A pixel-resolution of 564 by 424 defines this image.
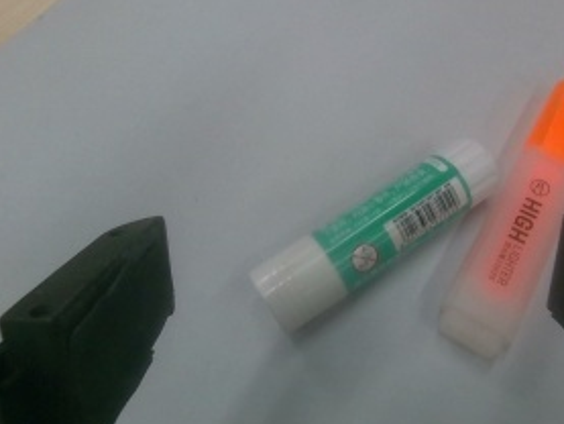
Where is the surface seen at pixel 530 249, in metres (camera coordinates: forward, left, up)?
(0.148, -0.087, -0.013)

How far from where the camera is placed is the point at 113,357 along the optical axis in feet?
0.238

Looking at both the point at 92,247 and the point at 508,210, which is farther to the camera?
the point at 508,210

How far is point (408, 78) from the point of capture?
0.202 meters

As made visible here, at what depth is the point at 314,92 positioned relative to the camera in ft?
0.677

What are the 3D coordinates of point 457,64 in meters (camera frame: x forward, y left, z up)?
(0.202, -0.083, 0.070)

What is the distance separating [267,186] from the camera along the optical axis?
0.190m

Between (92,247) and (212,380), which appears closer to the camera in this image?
(92,247)

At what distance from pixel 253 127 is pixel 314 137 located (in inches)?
1.13

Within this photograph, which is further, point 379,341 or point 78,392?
point 379,341

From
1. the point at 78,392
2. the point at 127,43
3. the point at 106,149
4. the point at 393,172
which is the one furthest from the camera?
the point at 127,43

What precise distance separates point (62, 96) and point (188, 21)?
74mm

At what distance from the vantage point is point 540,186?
15.6 centimetres

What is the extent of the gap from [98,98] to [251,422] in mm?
165

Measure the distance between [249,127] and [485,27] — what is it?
0.415 feet

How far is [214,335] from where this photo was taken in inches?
6.57

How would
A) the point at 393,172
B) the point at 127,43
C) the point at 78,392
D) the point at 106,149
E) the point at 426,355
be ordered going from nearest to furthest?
the point at 78,392 → the point at 426,355 → the point at 393,172 → the point at 106,149 → the point at 127,43

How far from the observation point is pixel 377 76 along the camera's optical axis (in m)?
0.206

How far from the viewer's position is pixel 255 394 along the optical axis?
6.14 inches

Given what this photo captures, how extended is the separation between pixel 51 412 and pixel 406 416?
0.387 feet

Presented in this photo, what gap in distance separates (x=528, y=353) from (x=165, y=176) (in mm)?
159

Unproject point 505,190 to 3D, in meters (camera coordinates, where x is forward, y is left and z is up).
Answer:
(0.159, -0.084, 0.008)

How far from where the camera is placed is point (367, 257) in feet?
0.481
